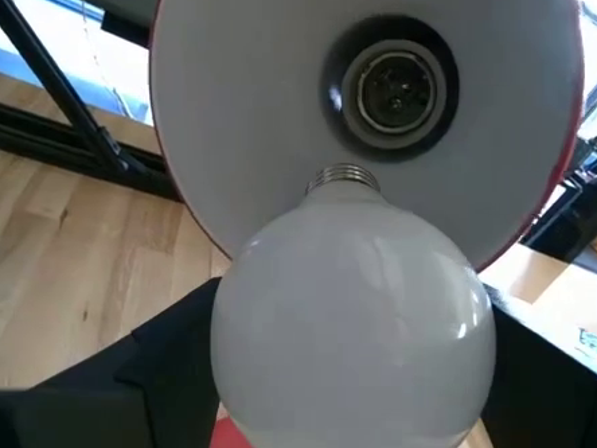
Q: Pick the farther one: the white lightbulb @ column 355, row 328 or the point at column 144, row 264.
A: The point at column 144, row 264 is further.
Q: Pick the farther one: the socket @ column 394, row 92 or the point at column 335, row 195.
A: The socket @ column 394, row 92 is further.
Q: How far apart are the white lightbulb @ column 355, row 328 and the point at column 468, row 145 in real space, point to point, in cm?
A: I get 10.0 cm.
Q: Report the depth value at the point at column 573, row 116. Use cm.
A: Somewhere near 13.4 cm.
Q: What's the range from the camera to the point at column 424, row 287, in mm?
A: Approximately 73 mm.
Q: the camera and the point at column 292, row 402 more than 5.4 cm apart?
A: yes
